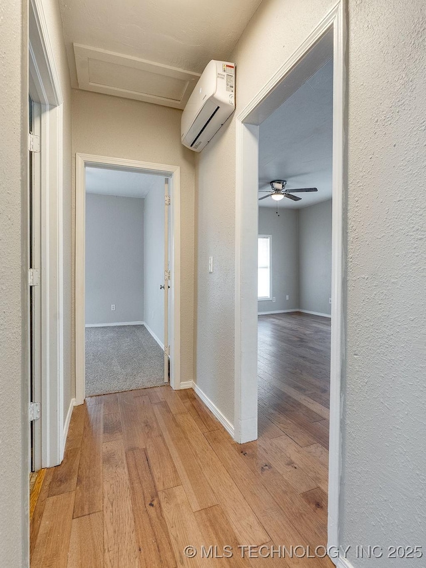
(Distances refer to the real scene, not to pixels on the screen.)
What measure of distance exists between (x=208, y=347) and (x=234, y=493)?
1.11 m

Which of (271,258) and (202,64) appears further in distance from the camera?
(271,258)

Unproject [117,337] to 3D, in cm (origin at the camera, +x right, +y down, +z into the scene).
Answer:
(-160, 90, 476)

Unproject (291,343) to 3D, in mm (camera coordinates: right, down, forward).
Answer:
(1234, 937, 4438)

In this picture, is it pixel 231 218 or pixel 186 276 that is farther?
pixel 186 276

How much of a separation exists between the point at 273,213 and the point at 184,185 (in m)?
5.21

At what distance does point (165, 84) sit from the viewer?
2.33 meters

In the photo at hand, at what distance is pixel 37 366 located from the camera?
63.4 inches

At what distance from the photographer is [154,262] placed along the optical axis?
4.87m

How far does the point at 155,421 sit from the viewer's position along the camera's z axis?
2.14m

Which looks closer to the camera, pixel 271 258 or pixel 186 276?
pixel 186 276

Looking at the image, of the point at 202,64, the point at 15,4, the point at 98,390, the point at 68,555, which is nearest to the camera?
the point at 15,4

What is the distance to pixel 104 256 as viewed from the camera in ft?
19.0

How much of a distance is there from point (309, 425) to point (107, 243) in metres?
5.06

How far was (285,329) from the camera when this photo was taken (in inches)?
219

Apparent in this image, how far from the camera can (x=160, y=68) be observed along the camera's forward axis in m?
2.15

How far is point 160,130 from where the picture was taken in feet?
8.61

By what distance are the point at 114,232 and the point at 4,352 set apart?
5.48 meters

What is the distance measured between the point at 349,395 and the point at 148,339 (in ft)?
13.2

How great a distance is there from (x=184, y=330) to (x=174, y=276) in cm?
53

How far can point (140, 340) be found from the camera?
15.1 ft

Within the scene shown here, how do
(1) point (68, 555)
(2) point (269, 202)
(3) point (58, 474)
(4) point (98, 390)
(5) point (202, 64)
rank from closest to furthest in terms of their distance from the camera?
(1) point (68, 555)
(3) point (58, 474)
(5) point (202, 64)
(4) point (98, 390)
(2) point (269, 202)

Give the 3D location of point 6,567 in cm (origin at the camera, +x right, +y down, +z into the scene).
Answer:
(-54, 74, 74)
